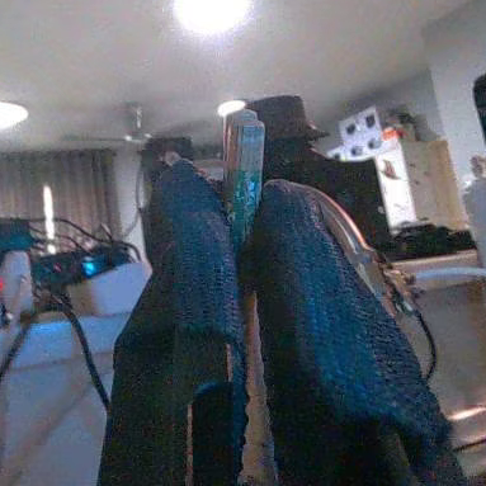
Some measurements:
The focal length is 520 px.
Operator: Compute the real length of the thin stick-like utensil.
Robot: about 2.3 centimeters
